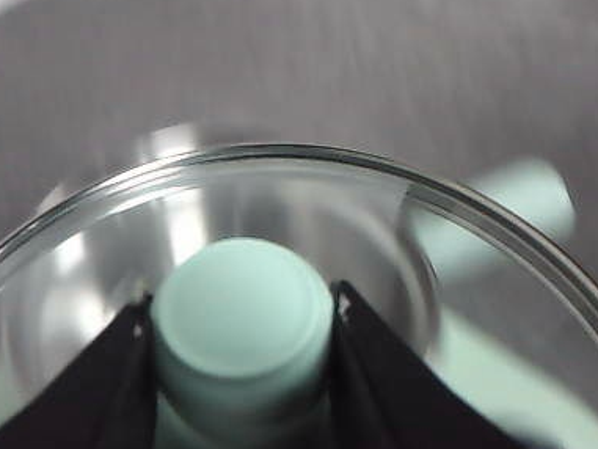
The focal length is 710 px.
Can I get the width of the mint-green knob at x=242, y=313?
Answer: It's about 2.5 cm across.
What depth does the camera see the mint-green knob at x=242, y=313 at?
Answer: The depth is 10.8 cm.
